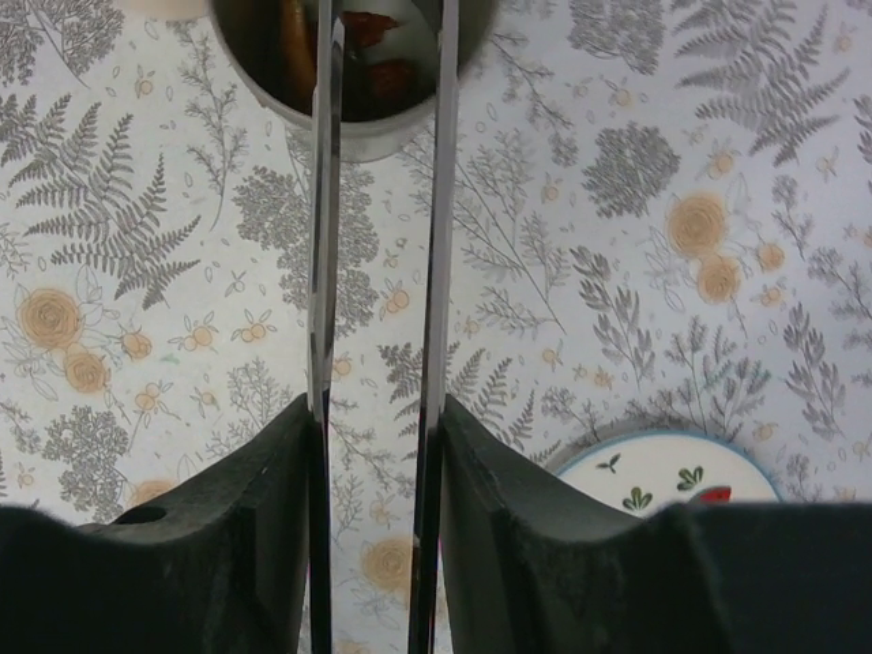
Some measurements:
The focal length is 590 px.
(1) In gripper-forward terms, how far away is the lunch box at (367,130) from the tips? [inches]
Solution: That'd be 4.6 inches.
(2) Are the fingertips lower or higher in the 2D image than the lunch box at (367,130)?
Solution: The fingertips are lower in the 2D image.
